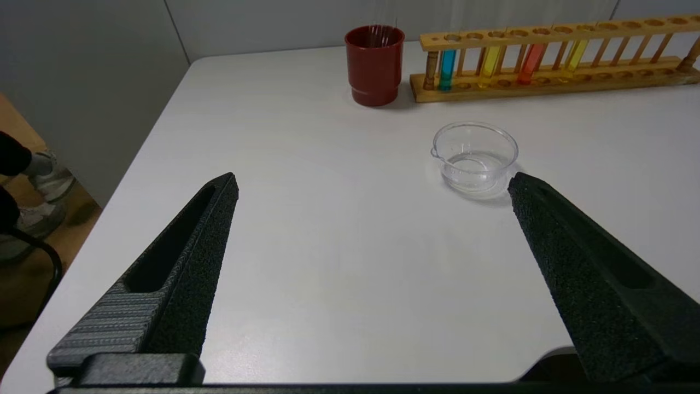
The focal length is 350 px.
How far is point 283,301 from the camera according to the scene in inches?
12.07

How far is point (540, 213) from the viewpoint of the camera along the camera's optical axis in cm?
10.5

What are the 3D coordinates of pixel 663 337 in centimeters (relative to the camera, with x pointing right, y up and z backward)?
(5.8, -2.6, -6.3)

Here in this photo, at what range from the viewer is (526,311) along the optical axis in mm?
286

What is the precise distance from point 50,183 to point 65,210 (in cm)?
13.6

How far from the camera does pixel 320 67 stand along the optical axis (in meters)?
0.608

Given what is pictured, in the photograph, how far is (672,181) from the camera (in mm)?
374

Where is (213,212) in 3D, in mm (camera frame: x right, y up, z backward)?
(-38, -5, -100)

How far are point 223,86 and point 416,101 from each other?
0.320 m

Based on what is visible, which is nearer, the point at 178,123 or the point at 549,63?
the point at 178,123

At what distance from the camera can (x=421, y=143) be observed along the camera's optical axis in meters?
0.449

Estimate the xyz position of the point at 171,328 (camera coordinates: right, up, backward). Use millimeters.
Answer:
(-37, -29, -75)

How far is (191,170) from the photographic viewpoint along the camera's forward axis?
44.2 centimetres

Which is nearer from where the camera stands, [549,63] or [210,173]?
[210,173]

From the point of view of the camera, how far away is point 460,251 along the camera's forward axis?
33.2cm

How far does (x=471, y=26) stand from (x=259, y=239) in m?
0.562

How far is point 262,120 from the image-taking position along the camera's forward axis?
0.509 metres

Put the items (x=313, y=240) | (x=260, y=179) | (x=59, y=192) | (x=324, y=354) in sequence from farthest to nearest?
(x=59, y=192), (x=260, y=179), (x=313, y=240), (x=324, y=354)

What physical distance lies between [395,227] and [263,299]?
0.472 feet

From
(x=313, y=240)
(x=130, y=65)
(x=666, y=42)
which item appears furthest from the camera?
(x=130, y=65)

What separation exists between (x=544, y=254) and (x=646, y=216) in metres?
0.339

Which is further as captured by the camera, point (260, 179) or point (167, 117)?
point (167, 117)

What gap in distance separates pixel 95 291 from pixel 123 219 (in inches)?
3.57
